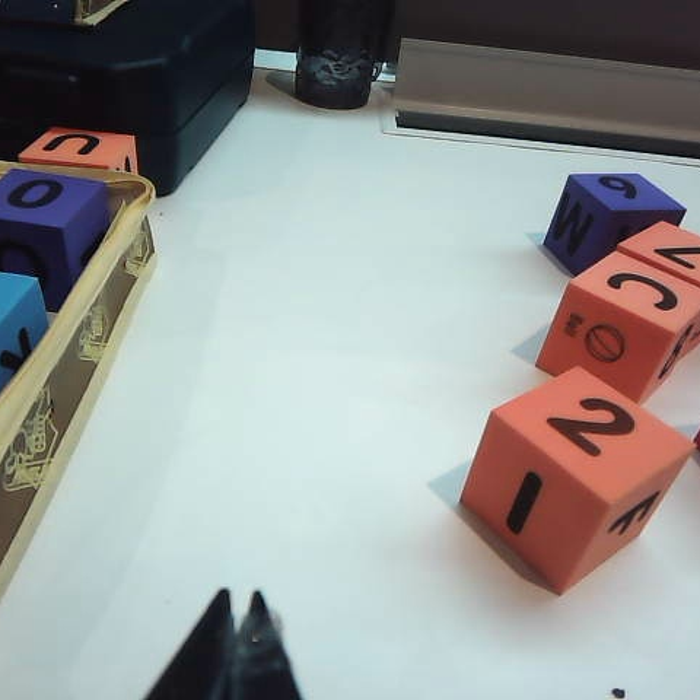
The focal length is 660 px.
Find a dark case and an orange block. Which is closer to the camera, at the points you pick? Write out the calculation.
Dark case: at (159, 73), depth ≈ 40.4 cm
Orange block: at (576, 465), depth ≈ 21.6 cm
Comparison: 21.6 < 40.4
Closer: orange block
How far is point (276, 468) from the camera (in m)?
0.270
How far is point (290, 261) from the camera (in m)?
0.403
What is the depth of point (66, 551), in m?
0.232
